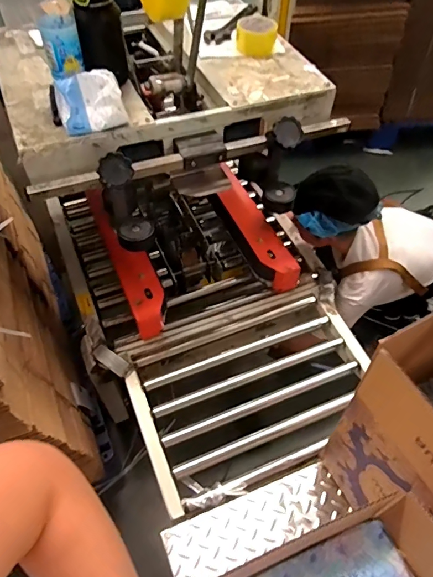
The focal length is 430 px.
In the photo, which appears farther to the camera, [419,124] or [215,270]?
[419,124]

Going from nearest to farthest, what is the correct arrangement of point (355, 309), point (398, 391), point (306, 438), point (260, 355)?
point (398, 391)
point (306, 438)
point (260, 355)
point (355, 309)

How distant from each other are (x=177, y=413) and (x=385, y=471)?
19.93 inches

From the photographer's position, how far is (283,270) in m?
1.179

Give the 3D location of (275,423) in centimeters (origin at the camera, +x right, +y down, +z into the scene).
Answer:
(14.2, 32.5, 99.5)

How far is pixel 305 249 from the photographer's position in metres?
1.339

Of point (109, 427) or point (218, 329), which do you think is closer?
point (218, 329)

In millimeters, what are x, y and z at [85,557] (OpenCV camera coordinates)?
(-99, 203, 305)

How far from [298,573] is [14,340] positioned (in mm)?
751

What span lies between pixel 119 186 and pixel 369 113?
1.997 metres

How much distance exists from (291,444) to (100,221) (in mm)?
918

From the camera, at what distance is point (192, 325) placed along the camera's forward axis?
116.7cm

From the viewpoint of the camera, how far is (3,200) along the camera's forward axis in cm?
145.4

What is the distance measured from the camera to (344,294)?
127.5 cm

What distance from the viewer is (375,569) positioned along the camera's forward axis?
0.490m

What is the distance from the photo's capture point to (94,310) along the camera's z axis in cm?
120.6

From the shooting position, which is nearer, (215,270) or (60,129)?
(60,129)

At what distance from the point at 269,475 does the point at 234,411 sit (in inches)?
6.87

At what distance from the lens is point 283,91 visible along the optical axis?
1009mm

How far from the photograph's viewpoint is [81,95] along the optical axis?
855 mm

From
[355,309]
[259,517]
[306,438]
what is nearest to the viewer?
[259,517]

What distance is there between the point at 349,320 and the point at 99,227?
85.1 centimetres

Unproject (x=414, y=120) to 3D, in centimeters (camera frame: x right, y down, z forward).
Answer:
(115.1, -96.5, 256.6)
